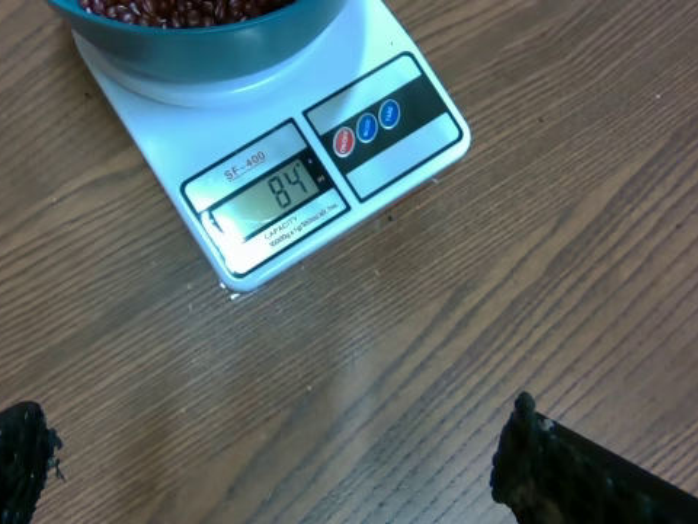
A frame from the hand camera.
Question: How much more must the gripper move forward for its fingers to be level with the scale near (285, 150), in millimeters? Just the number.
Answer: 166

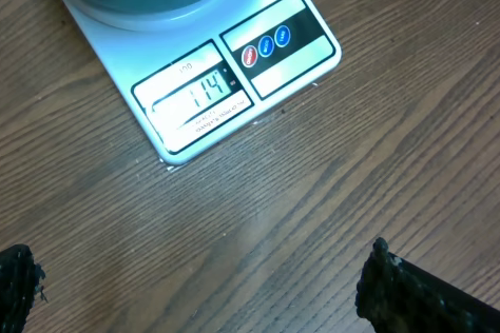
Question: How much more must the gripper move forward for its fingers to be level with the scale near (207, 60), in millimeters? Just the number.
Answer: 167

